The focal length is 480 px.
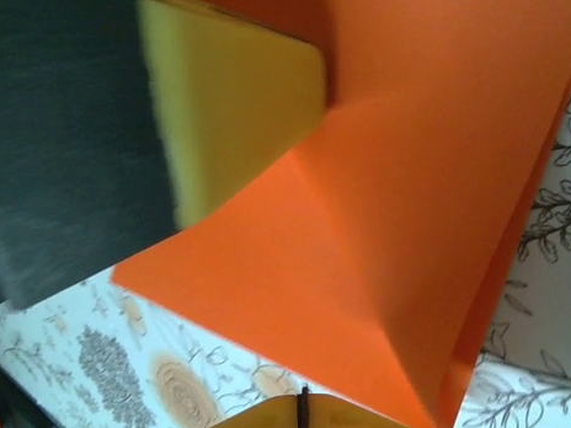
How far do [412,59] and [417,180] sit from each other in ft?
0.073

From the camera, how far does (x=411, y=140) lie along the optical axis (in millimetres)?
92

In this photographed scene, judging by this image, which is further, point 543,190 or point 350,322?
point 350,322

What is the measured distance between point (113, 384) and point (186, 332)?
0.281ft

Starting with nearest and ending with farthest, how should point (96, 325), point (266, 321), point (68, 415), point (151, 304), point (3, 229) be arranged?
1. point (3, 229)
2. point (266, 321)
3. point (151, 304)
4. point (96, 325)
5. point (68, 415)

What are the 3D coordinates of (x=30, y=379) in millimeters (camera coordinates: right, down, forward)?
(-171, 111, 318)

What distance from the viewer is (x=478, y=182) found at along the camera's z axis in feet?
0.283

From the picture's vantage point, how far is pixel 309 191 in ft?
0.367

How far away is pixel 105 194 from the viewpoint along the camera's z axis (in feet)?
0.249

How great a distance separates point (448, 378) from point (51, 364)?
0.251 meters

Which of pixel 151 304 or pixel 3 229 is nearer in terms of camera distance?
pixel 3 229

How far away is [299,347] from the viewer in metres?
0.131

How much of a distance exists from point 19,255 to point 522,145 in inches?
3.31

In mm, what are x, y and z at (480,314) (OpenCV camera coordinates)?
(39, 20, 94)

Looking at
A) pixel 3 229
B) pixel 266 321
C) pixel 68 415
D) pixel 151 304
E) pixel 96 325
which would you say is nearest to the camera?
pixel 3 229

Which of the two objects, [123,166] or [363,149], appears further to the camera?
[363,149]

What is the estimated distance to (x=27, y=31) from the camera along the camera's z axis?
63 mm

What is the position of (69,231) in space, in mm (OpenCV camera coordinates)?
(-34, 3, 77)

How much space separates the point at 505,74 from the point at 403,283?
4.6 cm

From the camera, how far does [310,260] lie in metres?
0.118

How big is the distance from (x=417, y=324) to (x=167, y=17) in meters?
0.077

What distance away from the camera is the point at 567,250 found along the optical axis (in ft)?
0.266

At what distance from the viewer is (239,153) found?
0.083 m
